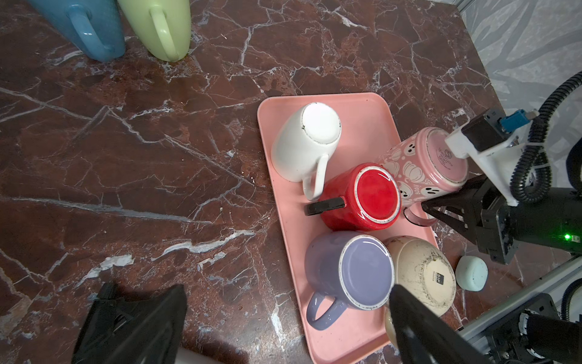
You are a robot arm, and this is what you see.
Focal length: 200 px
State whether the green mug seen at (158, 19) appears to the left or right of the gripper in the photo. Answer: left
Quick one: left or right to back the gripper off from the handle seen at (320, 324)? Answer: left
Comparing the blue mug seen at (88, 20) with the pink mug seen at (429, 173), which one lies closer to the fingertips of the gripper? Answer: the pink mug
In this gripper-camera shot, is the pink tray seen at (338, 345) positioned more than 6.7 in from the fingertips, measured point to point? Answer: yes
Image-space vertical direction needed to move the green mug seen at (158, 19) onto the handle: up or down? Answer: down
